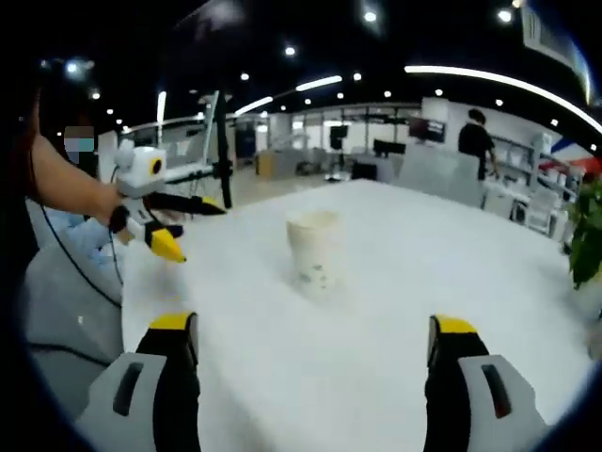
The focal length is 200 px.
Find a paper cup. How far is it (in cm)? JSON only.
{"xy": [314, 233], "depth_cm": 23.5}
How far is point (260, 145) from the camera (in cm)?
572.0
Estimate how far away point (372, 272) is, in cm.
32.7
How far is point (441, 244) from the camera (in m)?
0.416
